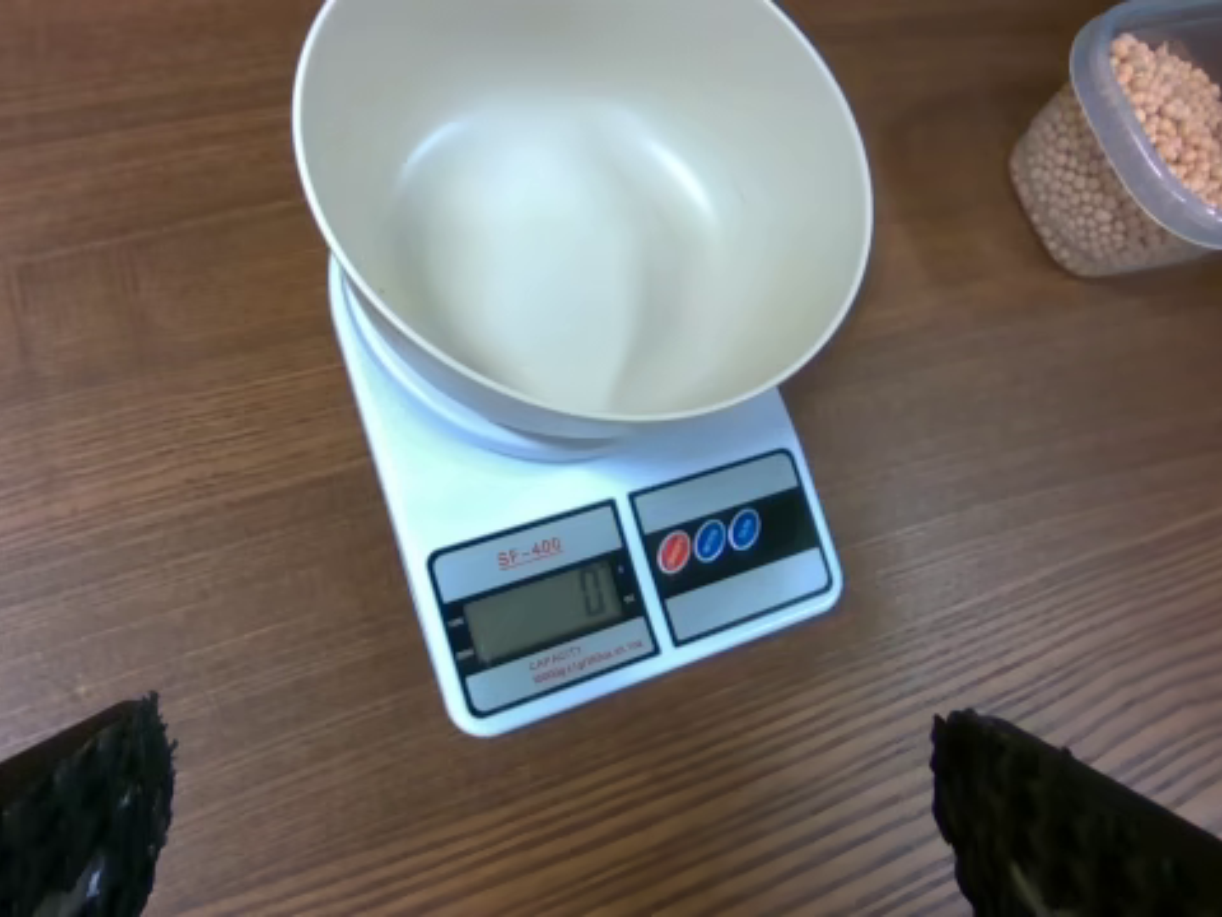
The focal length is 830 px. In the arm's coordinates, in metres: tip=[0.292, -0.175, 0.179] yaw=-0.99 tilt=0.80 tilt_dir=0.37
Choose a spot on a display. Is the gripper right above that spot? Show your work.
Display: pixel (523, 620)
Spot straight below the gripper: (447, 742)
Gap right in the picture ≈ 0.021 m
Gap up in the picture ≈ 0.038 m
Picture right, in the arm's axes = (cos(yaw), sin(yaw)) = (cos(-0.99), sin(-0.99)) = (0.549, -0.836)
Picture up, in the arm's axes = (-sin(yaw), cos(yaw)) = (0.836, 0.549)
Move = gap right * picture right + gap up * picture up = 0.021 * (0.549, -0.836) + 0.038 * (0.836, 0.549) = (0.043, 0.003) m
Goal = tip + move = (0.292, -0.175) + (0.043, 0.003) = (0.335, -0.172) m
Distance to move = sqrt(0.043^2 + 0.003^2) = 0.043 m
Lined up (within 0.02 m)? 0.043 >= 0.02, so no
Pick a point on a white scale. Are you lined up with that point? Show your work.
White scale: pixel (635, 556)
Spot straight below the gripper: (447, 742)
Gap right in the picture ≈ 0.059 m
Gap up in the picture ≈ 0.061 m
Picture right, in the arm's axes = (cos(yaw), sin(yaw)) = (cos(-0.99), sin(-0.99)) = (0.549, -0.836)
Picture up, in the arm's axes = (-sin(yaw), cos(yaw)) = (0.836, 0.549)
Move = gap right * picture right + gap up * picture up = 0.059 * (0.549, -0.836) + 0.061 * (0.836, 0.549) = (0.083, -0.016) m
Goal = tip + move = (0.292, -0.175) + (0.083, -0.016) = (0.375, -0.191) m
Distance to move = sqrt(0.083^2 + (-0.016)^2) = 0.085 m
Lined up (within 0.02 m)? 0.085 >= 0.02, so no
